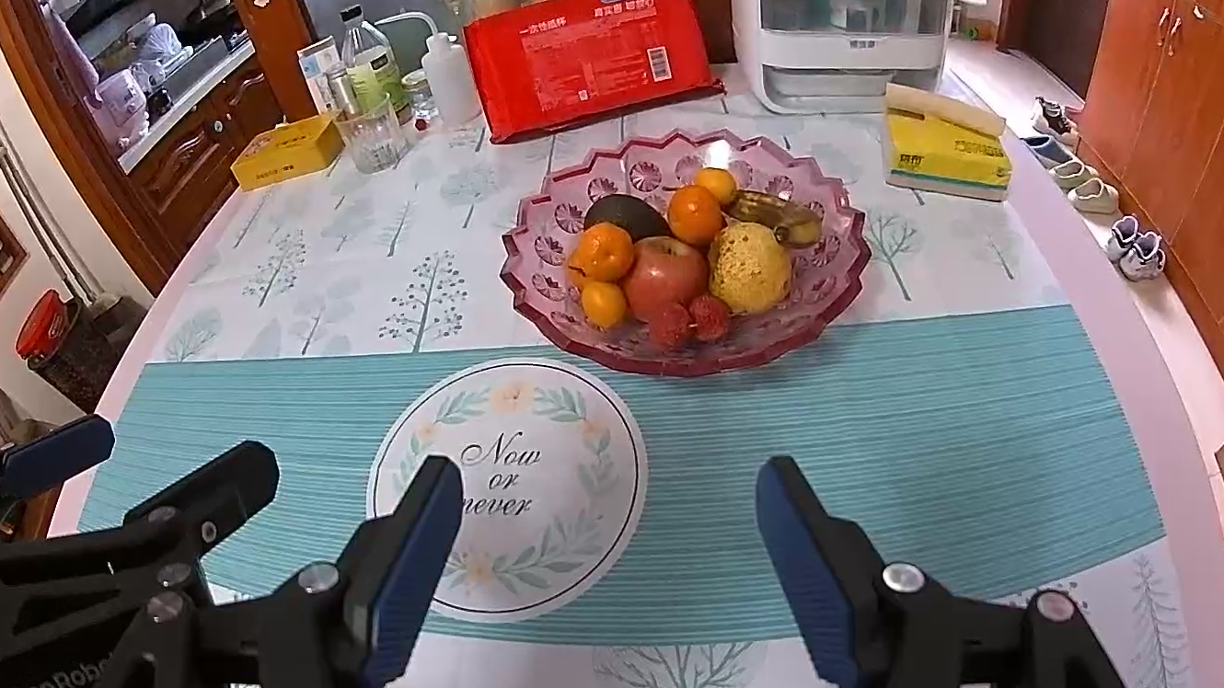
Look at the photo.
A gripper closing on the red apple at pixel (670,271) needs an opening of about 0.064 m.
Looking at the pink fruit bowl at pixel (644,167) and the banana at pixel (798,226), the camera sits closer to the banana.
